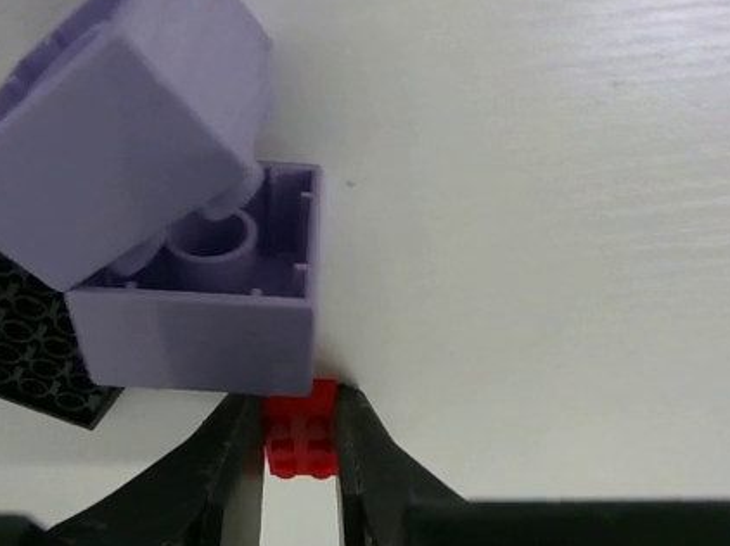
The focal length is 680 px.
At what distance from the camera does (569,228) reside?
116 millimetres

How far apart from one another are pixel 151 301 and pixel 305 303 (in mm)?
19

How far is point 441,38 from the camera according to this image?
93 millimetres

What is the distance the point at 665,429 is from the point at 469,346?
56 millimetres

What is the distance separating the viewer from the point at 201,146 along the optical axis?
0.227 feet

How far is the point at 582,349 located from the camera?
137mm

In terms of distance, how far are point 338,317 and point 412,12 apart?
0.059m

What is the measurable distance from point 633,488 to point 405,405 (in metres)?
0.069

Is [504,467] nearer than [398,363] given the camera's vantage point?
No

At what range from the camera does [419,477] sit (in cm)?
9.1

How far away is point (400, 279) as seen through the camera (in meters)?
0.123

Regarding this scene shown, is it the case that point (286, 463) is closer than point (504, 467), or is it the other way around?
point (286, 463)

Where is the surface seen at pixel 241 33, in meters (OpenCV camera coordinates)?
(-0.015, -0.029, 0.084)

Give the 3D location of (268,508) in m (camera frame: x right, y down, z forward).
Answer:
(-0.026, 0.065, 0.181)

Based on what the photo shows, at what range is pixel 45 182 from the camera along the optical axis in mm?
72

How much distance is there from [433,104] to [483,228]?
25 mm

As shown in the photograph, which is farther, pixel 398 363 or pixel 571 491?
pixel 571 491

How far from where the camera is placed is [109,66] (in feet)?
0.210

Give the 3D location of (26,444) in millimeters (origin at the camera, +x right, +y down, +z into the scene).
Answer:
(-83, 42, 159)

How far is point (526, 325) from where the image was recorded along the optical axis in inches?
5.19

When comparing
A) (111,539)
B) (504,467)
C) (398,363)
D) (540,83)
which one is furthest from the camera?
(504,467)

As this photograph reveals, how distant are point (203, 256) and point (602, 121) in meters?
0.061

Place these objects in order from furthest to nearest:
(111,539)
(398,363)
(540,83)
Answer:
1. (398,363)
2. (540,83)
3. (111,539)
